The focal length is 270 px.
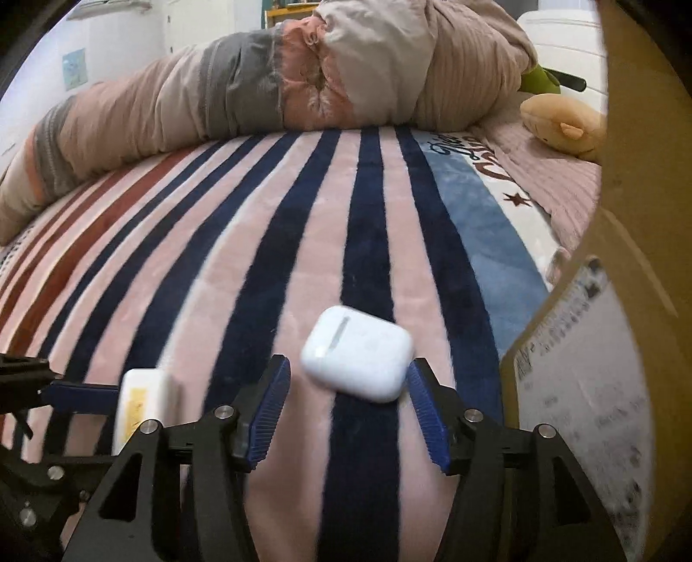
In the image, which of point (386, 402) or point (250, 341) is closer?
point (386, 402)

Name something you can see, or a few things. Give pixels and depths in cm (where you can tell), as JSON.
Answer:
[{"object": "small white rounded earbud case", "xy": [357, 352], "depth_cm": 12.0}, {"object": "shipping label", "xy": [606, 389]}]

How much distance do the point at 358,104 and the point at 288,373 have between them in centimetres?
43.8

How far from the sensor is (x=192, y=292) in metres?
0.163

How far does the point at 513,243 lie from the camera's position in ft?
0.651

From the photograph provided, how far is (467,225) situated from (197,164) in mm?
393

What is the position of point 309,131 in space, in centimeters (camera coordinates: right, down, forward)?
(-6.7, -29.7, 41.6)

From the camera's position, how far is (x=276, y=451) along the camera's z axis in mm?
103

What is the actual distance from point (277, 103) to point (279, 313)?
40.2 centimetres

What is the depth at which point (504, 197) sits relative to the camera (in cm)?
25.6

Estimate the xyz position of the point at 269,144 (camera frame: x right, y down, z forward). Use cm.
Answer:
(-12.5, -24.9, 37.7)

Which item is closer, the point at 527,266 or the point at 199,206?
the point at 527,266

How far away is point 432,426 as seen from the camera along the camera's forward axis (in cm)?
7.9

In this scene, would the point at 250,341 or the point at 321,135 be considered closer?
the point at 250,341

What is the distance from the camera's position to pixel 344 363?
117mm

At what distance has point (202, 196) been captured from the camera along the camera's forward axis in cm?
25.9

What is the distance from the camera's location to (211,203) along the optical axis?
0.801 ft

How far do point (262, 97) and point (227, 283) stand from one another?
37.5 cm
